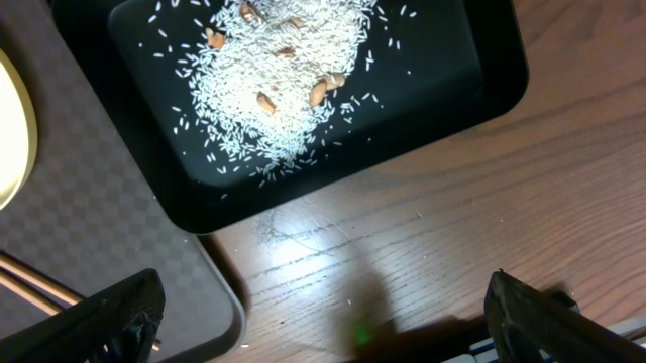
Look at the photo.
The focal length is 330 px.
Operator: Determine the axial distance between the fingertips and the yellow plate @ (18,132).
A. 3.1 centimetres B. 17.6 centimetres C. 5.5 centimetres D. 9.9 centimetres
Robot: B
Operator: What distance separates the black tray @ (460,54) from the camera?
A. 25.0 centimetres B. 38.6 centimetres C. 16.1 centimetres
Robot: A
Operator: If you want to line up with the yellow plate, is it a left or a right move?
A. left B. right
Robot: A
Operator: If I want the fingers aimed exactly at the black tray, how do I shift them without going forward?
A. left by 10.7 centimetres / up by 5.5 centimetres B. right by 10.7 centimetres / up by 5.5 centimetres C. left by 10.7 centimetres / down by 5.5 centimetres D. right by 10.7 centimetres / down by 5.5 centimetres
Robot: B
